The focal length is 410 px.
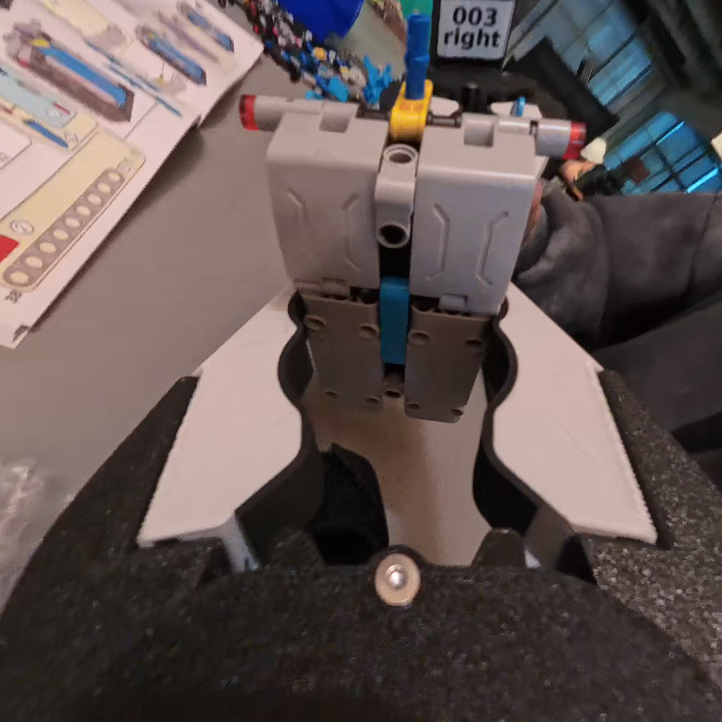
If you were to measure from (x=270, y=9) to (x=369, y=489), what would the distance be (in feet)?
1.80

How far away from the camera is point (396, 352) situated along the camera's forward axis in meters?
0.13

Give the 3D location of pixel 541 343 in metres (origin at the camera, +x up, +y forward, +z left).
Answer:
(0.004, 0.095, -0.045)

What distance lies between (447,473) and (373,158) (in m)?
0.20

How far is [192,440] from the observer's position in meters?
0.08

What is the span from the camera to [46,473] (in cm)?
13.0

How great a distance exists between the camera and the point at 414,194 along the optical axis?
8.0 cm

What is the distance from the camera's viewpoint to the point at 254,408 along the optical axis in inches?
3.36

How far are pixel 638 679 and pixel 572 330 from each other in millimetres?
397

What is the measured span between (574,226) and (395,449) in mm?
271

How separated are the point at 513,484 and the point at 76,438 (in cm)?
13.2

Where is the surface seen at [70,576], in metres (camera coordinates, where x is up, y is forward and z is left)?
(-0.029, 0.064, 0.038)

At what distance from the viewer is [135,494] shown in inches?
2.85

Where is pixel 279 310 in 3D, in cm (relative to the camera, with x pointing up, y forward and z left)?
(1.4, 11.3, 2.1)

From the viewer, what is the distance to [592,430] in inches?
2.92

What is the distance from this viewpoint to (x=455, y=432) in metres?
0.26

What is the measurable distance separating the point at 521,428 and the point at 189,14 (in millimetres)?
412

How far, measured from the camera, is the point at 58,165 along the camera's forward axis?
17.2 centimetres
